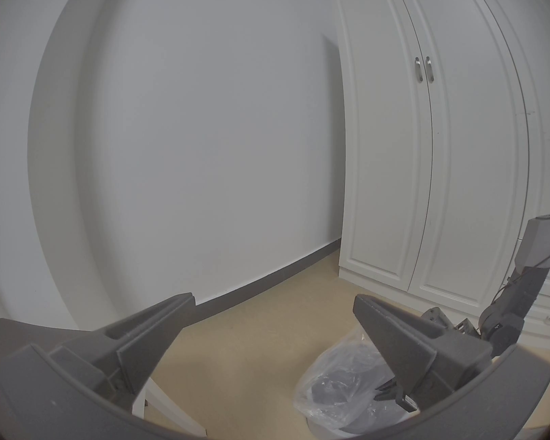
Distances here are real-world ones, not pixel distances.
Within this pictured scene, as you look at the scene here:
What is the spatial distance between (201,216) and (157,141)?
30.7 cm

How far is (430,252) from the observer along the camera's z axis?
580 millimetres

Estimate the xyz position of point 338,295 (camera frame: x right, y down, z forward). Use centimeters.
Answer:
(33.2, 39.6, 85.7)

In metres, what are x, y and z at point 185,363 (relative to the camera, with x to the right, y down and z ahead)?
(-0.317, 0.525, 0.488)

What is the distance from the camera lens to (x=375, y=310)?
7.3cm

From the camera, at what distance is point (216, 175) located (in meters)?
0.63

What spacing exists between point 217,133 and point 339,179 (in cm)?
89.2

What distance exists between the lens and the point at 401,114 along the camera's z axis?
1.835 ft

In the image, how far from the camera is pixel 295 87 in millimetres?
766

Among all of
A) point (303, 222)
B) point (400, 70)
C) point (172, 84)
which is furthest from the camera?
point (303, 222)

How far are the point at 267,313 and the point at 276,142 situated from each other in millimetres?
796

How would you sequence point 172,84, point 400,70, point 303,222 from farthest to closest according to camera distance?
1. point 303,222
2. point 400,70
3. point 172,84

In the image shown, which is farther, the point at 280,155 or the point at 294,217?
the point at 294,217

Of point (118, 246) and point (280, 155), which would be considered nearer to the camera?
point (118, 246)

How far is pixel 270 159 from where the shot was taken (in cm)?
77.4

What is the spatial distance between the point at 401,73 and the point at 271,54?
0.60m

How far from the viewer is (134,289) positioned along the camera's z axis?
50.2 cm

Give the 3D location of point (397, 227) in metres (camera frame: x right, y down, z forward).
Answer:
(0.538, 0.038, 0.683)

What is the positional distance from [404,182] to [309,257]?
706 mm

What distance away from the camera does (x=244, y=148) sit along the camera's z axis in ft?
2.22

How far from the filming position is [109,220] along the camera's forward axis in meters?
0.42

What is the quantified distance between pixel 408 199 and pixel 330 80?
0.91 metres

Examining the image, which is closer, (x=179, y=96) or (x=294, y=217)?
(x=179, y=96)
